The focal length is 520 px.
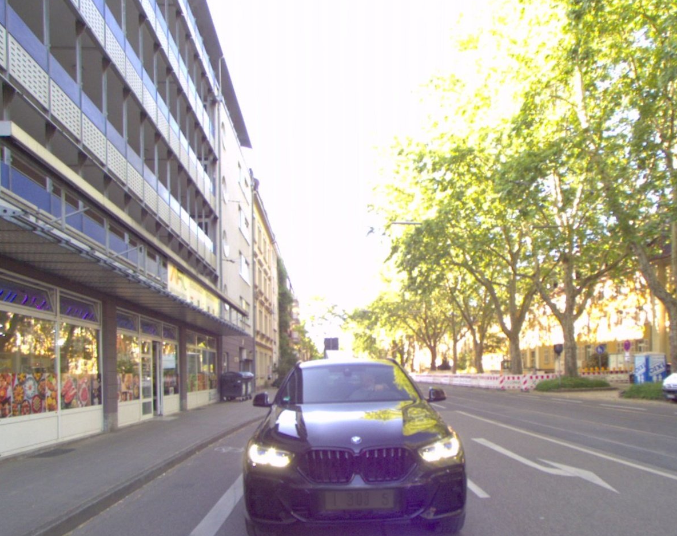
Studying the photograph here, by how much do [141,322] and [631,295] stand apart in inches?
1783

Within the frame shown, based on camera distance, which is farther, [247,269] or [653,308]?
[653,308]

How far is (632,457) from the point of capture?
8.50m

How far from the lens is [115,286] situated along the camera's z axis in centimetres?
1014

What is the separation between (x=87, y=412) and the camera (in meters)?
10.8

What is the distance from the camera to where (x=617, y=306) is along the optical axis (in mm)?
48893

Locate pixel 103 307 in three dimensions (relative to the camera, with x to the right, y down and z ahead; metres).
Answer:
(-5.28, 0.94, 11.95)

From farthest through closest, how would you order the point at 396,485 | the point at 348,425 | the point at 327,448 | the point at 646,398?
1. the point at 646,398
2. the point at 348,425
3. the point at 327,448
4. the point at 396,485

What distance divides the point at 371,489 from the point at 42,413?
7.78 metres

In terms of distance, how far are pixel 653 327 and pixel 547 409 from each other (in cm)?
3091

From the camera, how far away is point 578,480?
22.6 feet

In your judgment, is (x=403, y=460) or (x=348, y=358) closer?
(x=403, y=460)

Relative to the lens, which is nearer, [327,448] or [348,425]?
[327,448]

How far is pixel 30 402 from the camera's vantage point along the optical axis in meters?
8.80

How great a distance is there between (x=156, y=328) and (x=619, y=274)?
37.2 metres

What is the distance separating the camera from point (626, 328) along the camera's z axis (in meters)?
47.0

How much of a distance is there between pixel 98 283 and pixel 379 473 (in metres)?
7.66

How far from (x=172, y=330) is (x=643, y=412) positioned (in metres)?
16.5

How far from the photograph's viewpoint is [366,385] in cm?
623

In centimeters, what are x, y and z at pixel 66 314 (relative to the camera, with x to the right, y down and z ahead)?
(-616, 111, 1197)

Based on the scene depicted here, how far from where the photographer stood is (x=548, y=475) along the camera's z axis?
7.35 metres

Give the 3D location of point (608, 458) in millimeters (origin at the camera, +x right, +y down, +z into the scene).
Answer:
(4717, 3291, 8501)

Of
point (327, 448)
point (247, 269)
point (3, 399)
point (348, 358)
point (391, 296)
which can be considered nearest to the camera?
point (327, 448)
